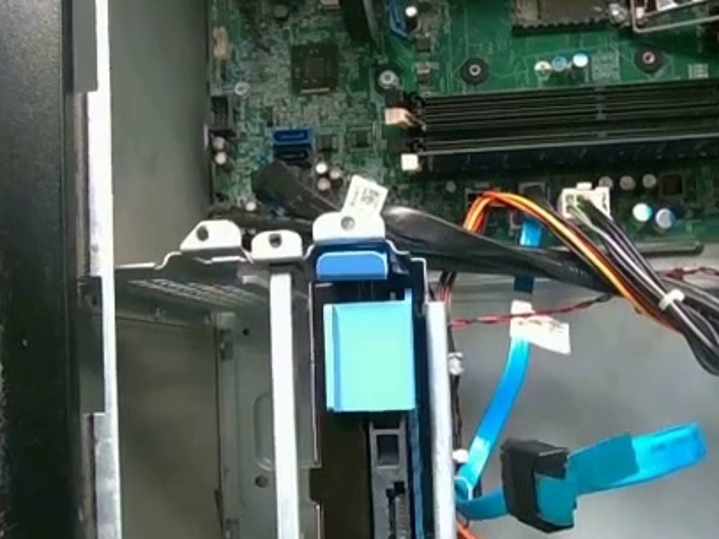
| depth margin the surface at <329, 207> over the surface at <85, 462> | 9.0 centimetres |
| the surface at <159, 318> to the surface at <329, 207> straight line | 7.4 centimetres |
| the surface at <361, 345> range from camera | 16.7 centimetres |
